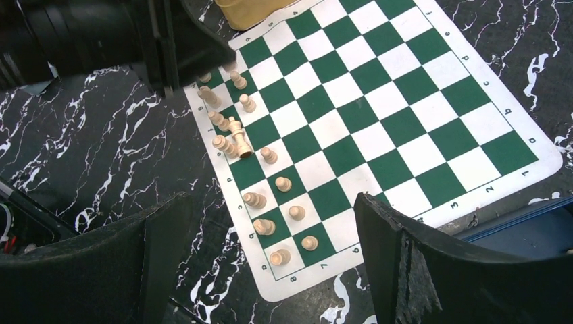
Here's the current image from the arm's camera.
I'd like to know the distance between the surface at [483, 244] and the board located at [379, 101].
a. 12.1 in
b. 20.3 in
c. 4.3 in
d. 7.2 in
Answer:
d.
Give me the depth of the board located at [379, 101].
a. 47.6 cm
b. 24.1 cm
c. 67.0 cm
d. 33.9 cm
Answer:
d.
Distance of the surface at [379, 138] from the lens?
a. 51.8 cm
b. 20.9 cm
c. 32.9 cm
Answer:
c.
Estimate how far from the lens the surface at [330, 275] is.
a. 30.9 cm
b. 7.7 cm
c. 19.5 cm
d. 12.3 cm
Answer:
a.
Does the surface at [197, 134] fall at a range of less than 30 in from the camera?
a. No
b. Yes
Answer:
b.
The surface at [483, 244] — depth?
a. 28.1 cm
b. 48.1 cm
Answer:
a.
